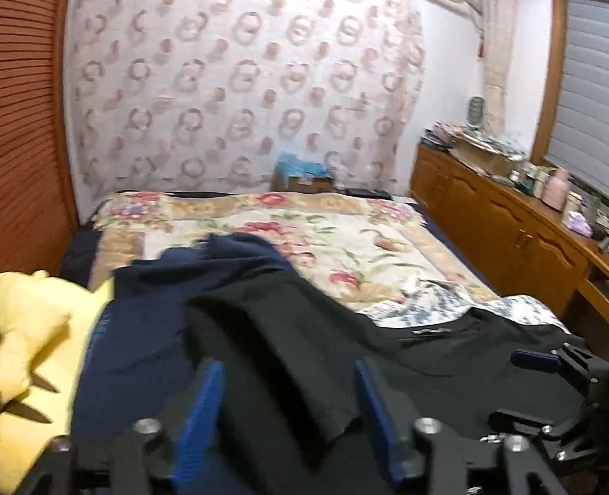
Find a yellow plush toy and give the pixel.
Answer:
[23, 364]

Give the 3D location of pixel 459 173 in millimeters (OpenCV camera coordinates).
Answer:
(959, -478, 1741)

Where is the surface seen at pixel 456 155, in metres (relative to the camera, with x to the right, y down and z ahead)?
(0.962, -0.606, 1.767)

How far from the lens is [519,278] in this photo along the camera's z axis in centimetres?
131.4

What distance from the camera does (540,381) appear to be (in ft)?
0.987

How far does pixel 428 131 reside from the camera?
2.049 meters

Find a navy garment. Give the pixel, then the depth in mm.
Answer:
[130,343], 207 mm

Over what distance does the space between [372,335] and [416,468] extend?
0.868 feet

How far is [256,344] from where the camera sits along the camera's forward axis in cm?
20.2

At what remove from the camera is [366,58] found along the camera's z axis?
171.3 cm

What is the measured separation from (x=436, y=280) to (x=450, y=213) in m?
1.071

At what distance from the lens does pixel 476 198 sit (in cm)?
161.8

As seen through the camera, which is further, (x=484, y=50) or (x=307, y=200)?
(x=484, y=50)

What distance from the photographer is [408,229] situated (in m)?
1.314

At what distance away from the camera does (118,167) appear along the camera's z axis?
167.4 centimetres

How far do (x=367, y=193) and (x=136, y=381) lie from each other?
1.977m

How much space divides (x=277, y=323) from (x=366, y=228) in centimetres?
108.1

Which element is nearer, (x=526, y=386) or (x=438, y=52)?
(x=526, y=386)

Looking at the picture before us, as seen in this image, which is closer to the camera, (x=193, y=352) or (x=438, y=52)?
(x=193, y=352)
